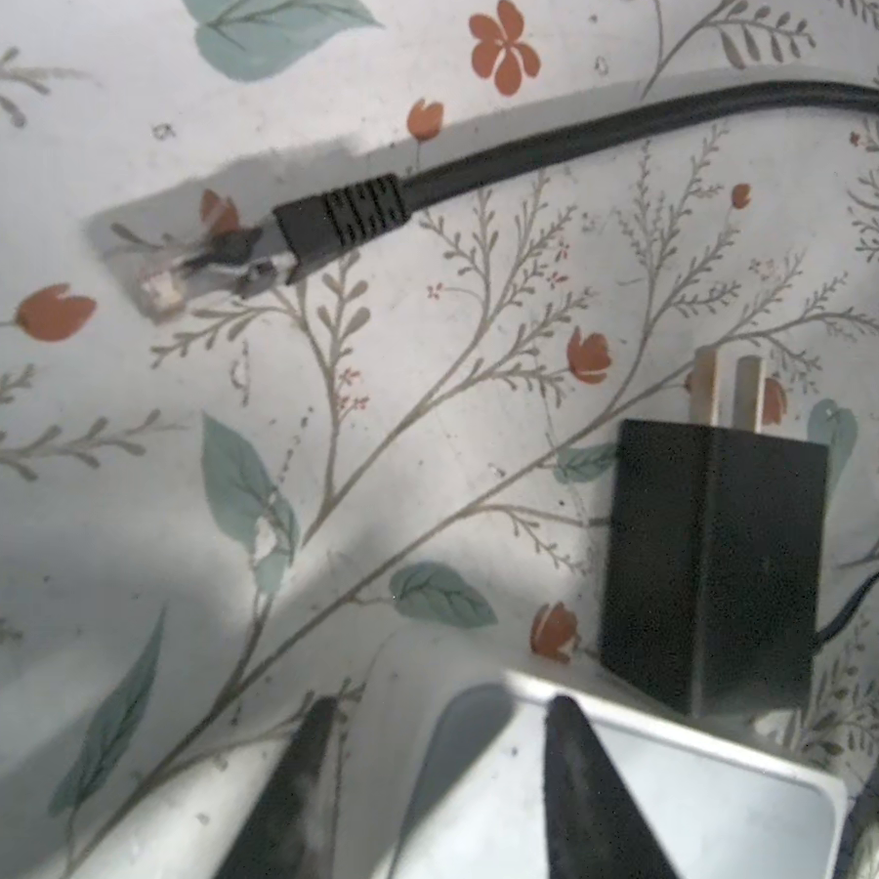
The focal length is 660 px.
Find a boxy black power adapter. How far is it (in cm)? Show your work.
Pixel: (717, 509)
Edges: (611, 525), (822, 543)
Size in the image = sqrt((822 - 611)**2 + (543 - 525)**2) = 212 px
Actual size ~ 4.1 cm
Distance = focal length * actual size / size in the image = 660 * 4.1 / 212 = 12.8 cm
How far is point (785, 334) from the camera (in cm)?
16.5
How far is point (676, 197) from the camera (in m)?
0.150
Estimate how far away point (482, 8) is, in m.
0.129
